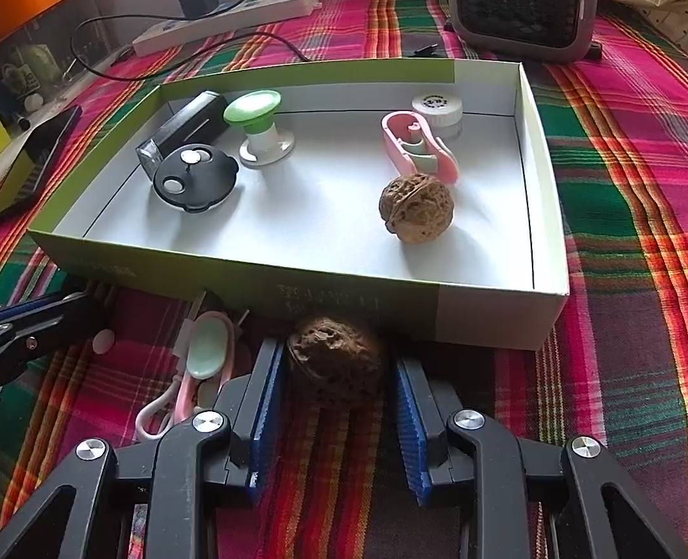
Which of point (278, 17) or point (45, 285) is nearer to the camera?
point (45, 285)

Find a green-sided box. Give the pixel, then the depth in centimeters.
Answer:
[490, 317], 11.2 centimeters

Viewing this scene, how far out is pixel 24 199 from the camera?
23.8 centimetres

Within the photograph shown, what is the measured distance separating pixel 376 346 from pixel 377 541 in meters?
0.061

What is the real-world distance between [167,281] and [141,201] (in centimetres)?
9.1

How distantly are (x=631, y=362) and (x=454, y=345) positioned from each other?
6.9cm

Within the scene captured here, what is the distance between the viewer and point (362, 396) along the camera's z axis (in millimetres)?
113

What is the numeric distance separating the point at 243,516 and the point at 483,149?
0.630 feet

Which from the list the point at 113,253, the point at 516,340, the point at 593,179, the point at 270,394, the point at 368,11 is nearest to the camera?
the point at 270,394

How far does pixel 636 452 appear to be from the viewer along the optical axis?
0.311 ft

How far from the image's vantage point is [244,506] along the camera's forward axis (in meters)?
0.070

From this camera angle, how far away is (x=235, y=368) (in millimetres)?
123

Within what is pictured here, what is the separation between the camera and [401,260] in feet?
0.505

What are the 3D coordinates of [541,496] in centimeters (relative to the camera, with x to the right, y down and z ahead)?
(4.3, 4.8, 6.9)

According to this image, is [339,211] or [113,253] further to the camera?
[339,211]

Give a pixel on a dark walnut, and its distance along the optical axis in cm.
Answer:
(336, 355), 10.8 cm

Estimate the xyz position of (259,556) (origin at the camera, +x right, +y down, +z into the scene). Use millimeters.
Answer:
(-25, 87, 99)

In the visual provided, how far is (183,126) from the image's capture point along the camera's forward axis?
204mm

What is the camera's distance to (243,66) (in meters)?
0.300

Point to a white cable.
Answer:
(160, 407)
